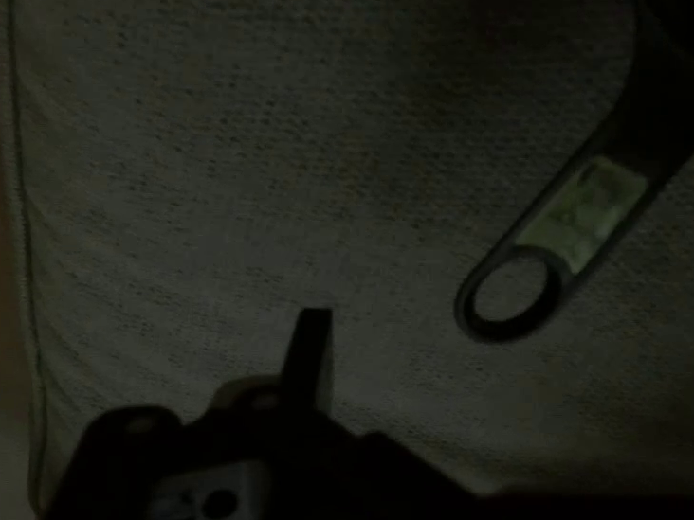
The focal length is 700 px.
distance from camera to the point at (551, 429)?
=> approx. 9.9 inches
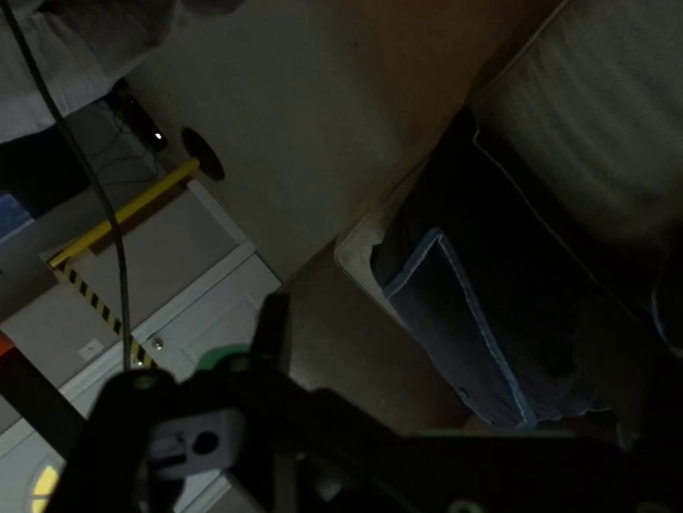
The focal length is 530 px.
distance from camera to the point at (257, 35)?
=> approx. 70.3 inches
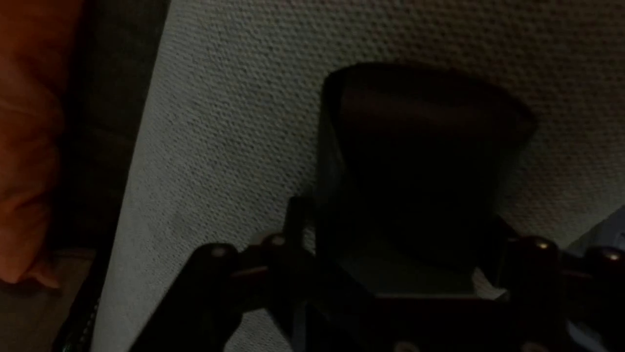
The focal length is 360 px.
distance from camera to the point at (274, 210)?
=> approx. 6.8 inches
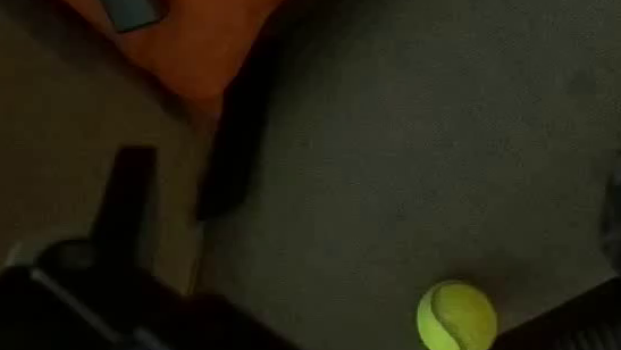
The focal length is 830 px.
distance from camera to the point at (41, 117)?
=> approx. 27.3 inches
